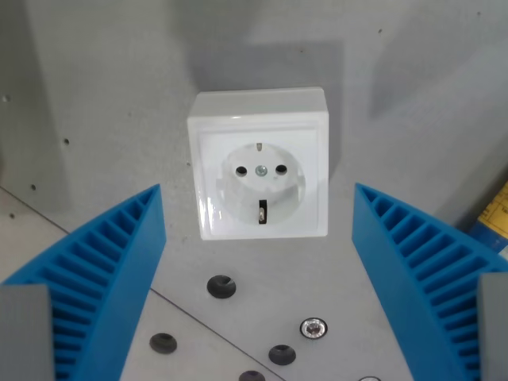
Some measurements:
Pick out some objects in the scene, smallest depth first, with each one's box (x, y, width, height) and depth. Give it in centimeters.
- white power socket: [187, 87, 142, 153], 21.9 cm
- silver metal screw: [256, 165, 11, 12], 22.7 cm
- silver metal screw: [300, 318, 28, 22], 31.2 cm

